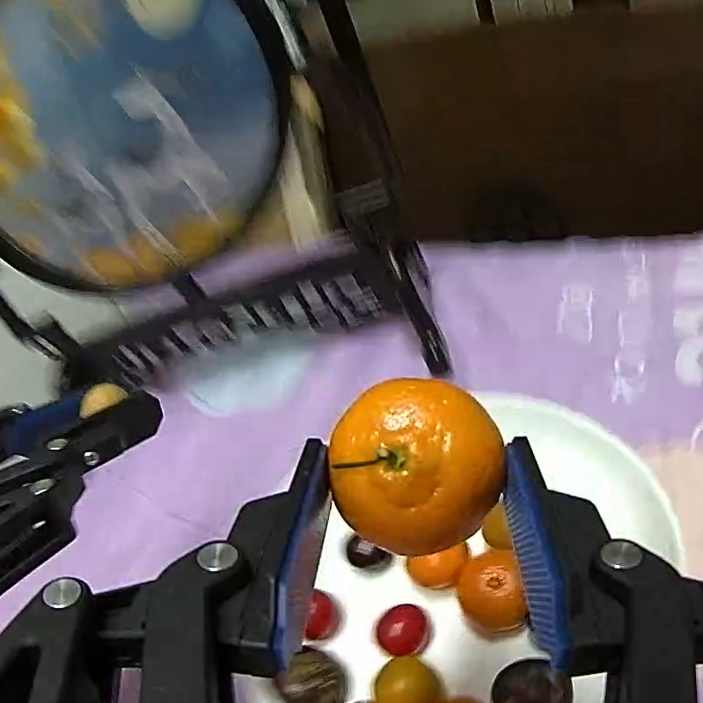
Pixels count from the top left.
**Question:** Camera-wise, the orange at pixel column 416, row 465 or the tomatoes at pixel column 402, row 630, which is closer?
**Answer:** The orange is closest.

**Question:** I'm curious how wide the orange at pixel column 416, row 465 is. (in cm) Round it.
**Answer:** Approximately 4 centimetres.

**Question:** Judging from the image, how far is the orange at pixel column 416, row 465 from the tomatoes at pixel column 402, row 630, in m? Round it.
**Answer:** About 0.20 metres, straight-line.

